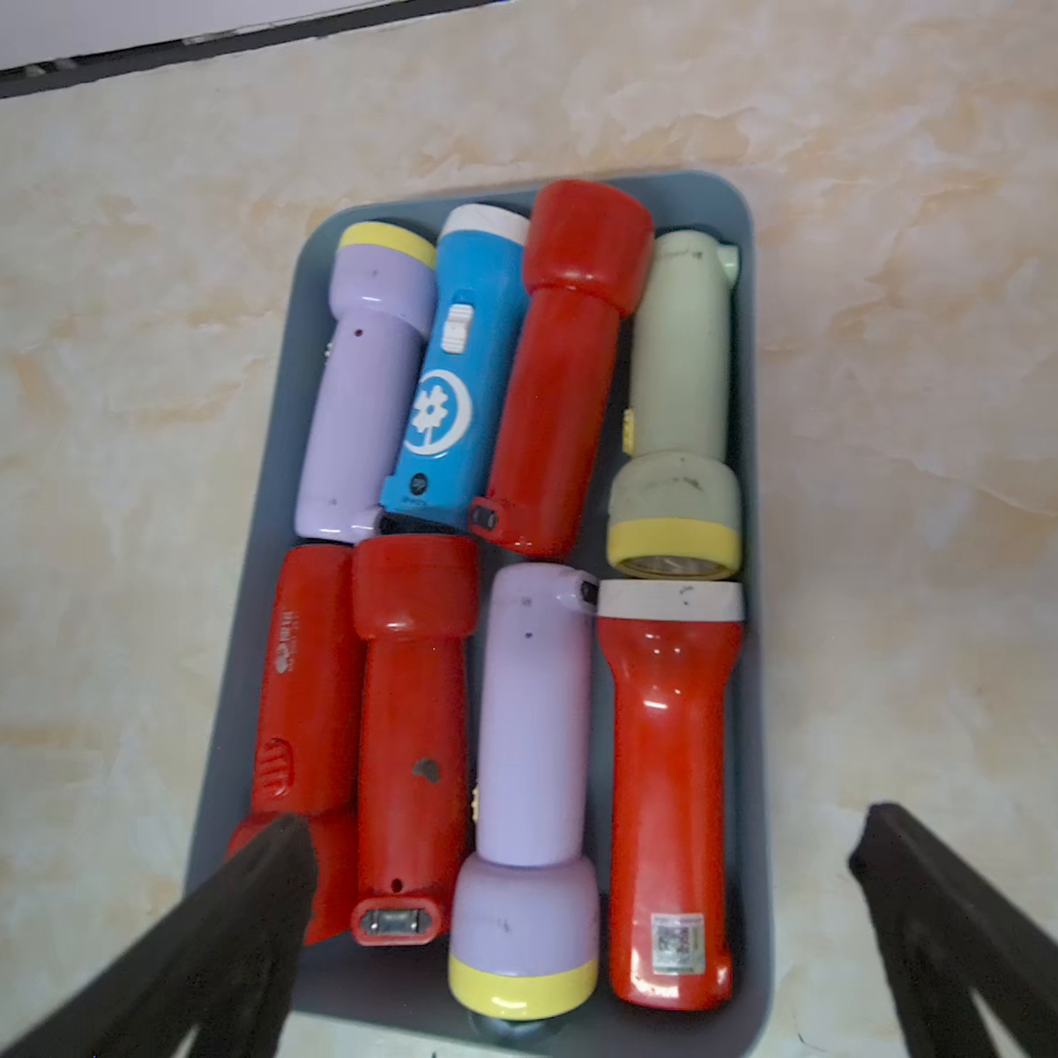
Sliding a ruler held flat across the picture from its bottom edge upward, which of the lilac flashlight at (383, 292) or the blue flashlight at (435, 482) does the ruler reach first?
a) the blue flashlight b) the lilac flashlight
a
After rotating the frame by 180°, which direction from the red flashlight at (588, 236), right or left, would you look to find the lilac flashlight at (383, 292)?
a) right b) left
a
